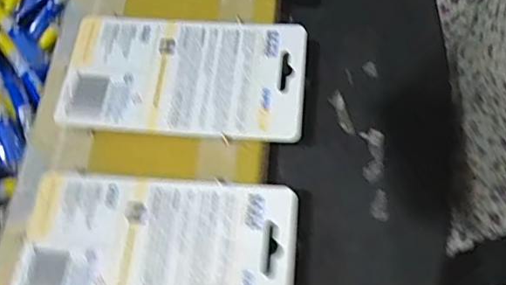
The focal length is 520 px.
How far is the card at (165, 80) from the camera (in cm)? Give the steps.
Edge pixels: (66, 71), (305, 86)
Actual size ≈ 17.2 cm
Size in the image = √((305 - 66)² + (86 - 71)²) = 239 px
Depth = focal length × actual size / size in the image = 520 × 17.2 / 239 = 37.4 cm
